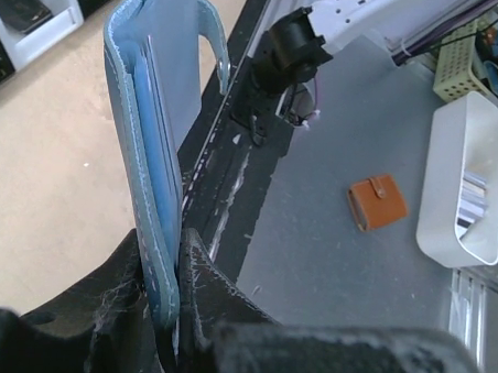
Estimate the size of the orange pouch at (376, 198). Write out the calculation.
Physical size: about 8.2 cm
Edges: (369, 177), (385, 225)
Size in the image = sqrt((385 - 369)^2 + (225 - 177)^2) = 51 px
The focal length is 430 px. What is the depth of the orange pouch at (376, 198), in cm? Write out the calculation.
Distance = focal length * physical size / size in the image = 430 * 8.2 / 51 = 69.1 cm
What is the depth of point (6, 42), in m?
0.49
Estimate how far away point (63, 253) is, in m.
0.50
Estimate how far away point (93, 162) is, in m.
0.55
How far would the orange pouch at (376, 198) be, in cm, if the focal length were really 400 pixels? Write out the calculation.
Distance = focal length * physical size / size in the image = 400 * 8.2 / 51 = 64.3 cm
